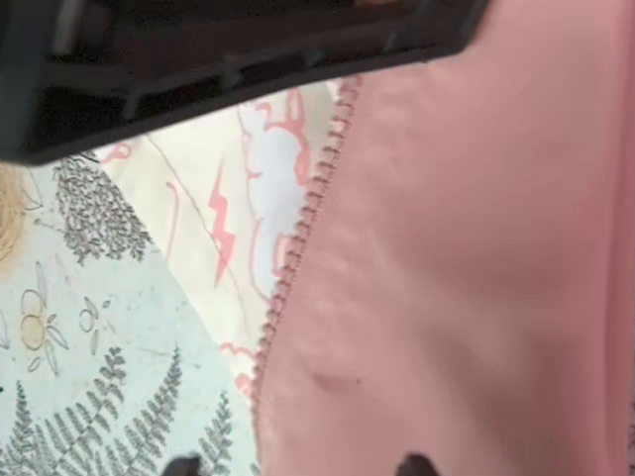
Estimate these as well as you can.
measured depth of pixel (184,230)	18.1 centimetres.
measured depth of pixel (359,269)	12.5 centimetres.
measured depth of pixel (373,356)	12.6 centimetres.
measured depth of pixel (131,65)	8.6 centimetres.
